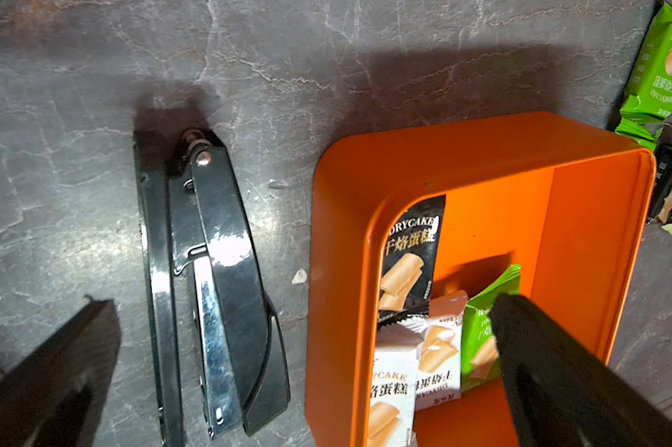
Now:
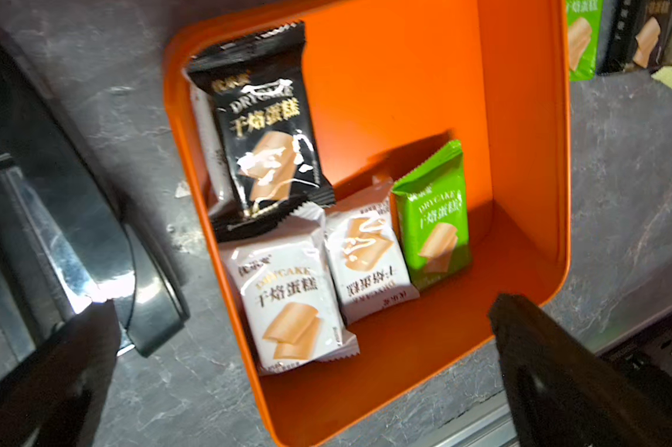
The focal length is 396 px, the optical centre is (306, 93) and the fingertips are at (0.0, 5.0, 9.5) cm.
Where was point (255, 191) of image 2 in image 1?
[383, 301]
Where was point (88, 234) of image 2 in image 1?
[240, 322]
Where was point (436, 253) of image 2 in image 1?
[481, 362]
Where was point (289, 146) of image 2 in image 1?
[416, 266]
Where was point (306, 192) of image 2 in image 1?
[415, 305]
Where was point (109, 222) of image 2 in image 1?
[259, 313]
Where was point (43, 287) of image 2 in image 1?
[192, 366]
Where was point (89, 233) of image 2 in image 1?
[242, 321]
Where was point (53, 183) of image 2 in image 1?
[230, 274]
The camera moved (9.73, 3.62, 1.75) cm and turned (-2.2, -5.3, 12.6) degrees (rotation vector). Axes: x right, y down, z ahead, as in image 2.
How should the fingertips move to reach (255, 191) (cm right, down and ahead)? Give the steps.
In image 1: (383, 301)
Lens distortion: small
Corrected for the turn = (383, 301) rotated by (2.2, 5.3, -12.6) degrees = (462, 262)
Shift in x = 462 − 255 = 207 px
Pixels from centre = 462 − 306 = 156 px
Depth = (focal length × move right − pixels from centre × move ahead) ÷ shift = (396 × 9.73 − 156 × 1.75) ÷ 207 = (3853.08 − 273) ÷ 207 = 3580.08 ÷ 207 = 17.3 cm
Right of the camera ≈ -2.3 cm
Down from the camera ≈ 4.0 cm
Offset = (right, down, depth) − fingertips = (-2.3, 4.0, 17.3) − (0.0, 5.0, 9.5) = (-2.3, -1.0, 7.8) cm
Between the fingers? no
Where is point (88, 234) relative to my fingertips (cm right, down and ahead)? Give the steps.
In image 1: (240, 322)
Lens distortion: small
Corrected for the turn = (240, 322) rotated by (2.2, 5.3, -12.6) degrees = (326, 306)
Shift in x = 326 − 88 = 238 px
Pixels from centre = 326 − 306 = 20 px
Depth = (focal length × move right − pixels from centre × move ahead) ÷ shift = (396 × 9.73 − 20 × 1.75) ÷ 238 = (3853.08 − 35) ÷ 238 = 3818.08 ÷ 238 = 16.0 cm
Right of the camera ≈ -8.8 cm
Down from the camera ≈ 5.4 cm
Offset = (right, down, depth) − fingertips = (-8.8, 5.4, 16.0) − (0.0, 5.0, 9.5) = (-8.8, 0.4, 6.5) cm
Between the fingers? no
